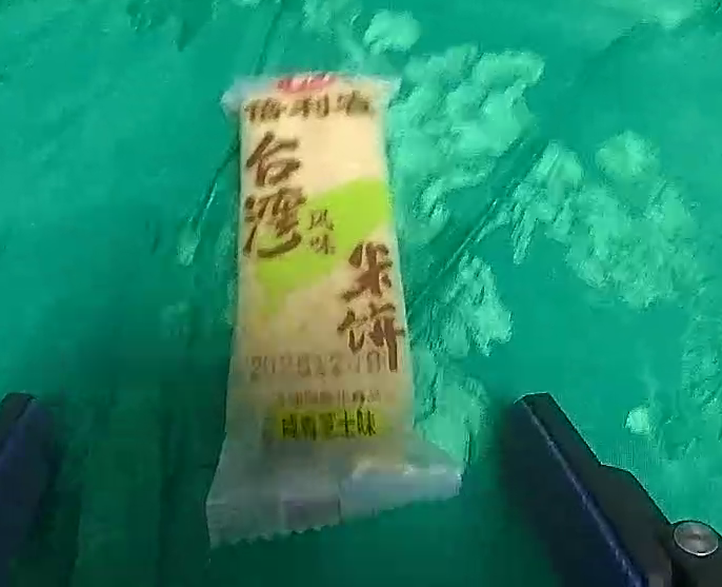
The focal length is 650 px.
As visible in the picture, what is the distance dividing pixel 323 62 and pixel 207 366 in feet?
0.29

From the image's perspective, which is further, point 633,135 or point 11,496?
point 633,135

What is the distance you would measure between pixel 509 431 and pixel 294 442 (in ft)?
0.14

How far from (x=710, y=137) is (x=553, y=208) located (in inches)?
2.44

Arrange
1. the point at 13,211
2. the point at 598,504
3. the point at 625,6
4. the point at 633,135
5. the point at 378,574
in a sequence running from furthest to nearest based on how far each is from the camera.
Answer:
the point at 625,6 → the point at 633,135 → the point at 13,211 → the point at 378,574 → the point at 598,504

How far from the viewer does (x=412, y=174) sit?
0.492 ft

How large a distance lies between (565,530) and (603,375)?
4.6 centimetres

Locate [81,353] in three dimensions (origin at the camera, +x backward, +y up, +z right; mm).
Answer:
(-126, -13, -57)

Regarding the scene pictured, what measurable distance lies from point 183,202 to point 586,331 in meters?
0.10

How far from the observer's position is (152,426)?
0.396 feet

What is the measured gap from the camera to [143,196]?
0.14 meters

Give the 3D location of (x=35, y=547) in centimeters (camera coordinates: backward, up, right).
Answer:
(-10.7, -5.1, -6.1)

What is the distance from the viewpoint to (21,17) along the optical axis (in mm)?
172

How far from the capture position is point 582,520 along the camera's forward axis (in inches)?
3.53

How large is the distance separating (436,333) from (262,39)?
0.10 meters

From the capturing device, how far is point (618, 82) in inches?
6.67

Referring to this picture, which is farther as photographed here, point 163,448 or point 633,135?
point 633,135

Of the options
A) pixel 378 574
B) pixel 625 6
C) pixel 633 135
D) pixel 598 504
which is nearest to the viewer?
pixel 598 504

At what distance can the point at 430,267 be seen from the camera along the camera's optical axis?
0.459ft

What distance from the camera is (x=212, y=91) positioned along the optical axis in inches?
6.25

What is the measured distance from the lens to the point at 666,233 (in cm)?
14.8

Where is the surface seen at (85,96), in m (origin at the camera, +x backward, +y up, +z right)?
(-0.157, 0.052, -0.073)

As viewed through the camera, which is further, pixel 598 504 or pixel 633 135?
pixel 633 135
